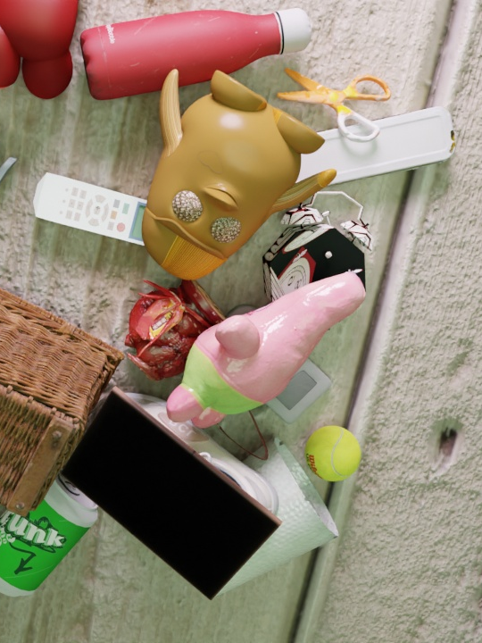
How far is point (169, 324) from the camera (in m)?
0.86
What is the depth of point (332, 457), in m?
0.94
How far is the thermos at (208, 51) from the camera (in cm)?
85.4
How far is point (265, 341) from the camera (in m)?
0.80
